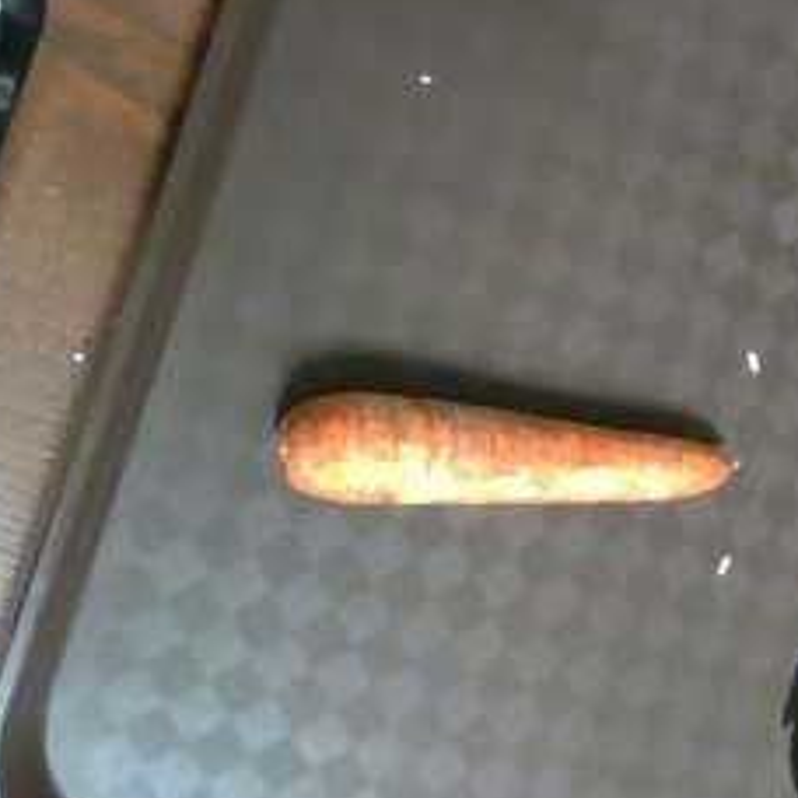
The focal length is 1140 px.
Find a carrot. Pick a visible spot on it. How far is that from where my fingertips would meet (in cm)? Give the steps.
Where the fingertips would meet: at (287, 712), depth ≈ 9.5 cm
Carrot: at (379, 449), depth ≈ 28.2 cm
Ahead = object depth - fingertip depth = 28.2 - 9.5 = 18.7 cm
Right of the fingertips ≈ 2.1 cm
Down from the fingertips ≈ 0.1 cm
Straight-line distance = √(ahead² + right² + down²) = √(18.7² + 2.1² + 0.1²) = 18.8 cm
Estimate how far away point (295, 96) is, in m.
0.294
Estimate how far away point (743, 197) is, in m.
0.327
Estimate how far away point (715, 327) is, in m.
0.327
